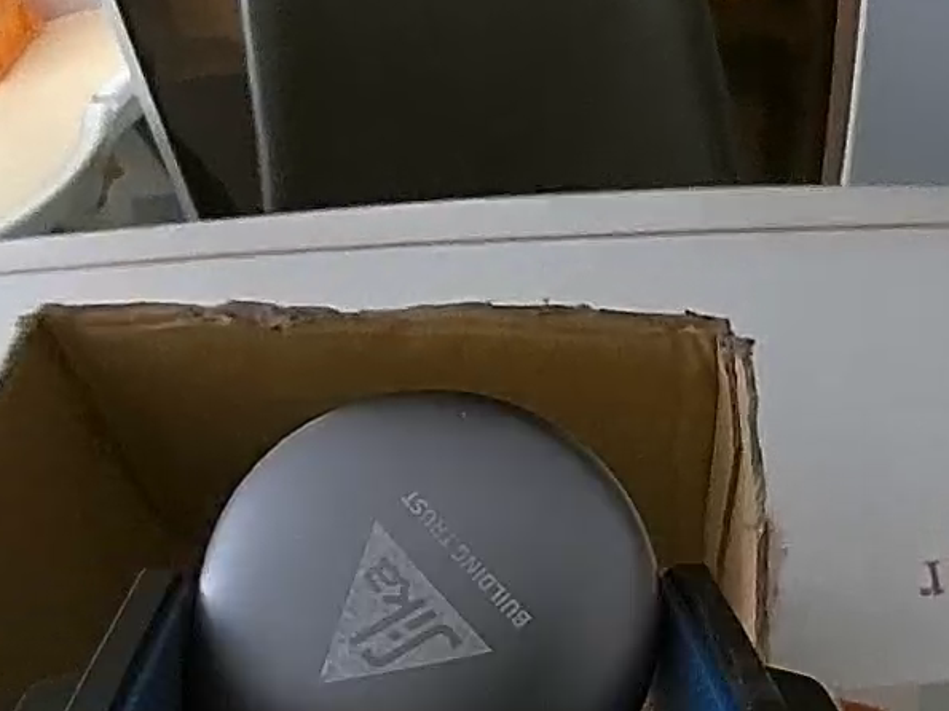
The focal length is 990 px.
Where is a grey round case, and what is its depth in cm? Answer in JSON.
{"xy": [426, 630], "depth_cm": 9.9}
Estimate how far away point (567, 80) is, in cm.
79.3
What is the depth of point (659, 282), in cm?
49.3
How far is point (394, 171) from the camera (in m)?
0.84
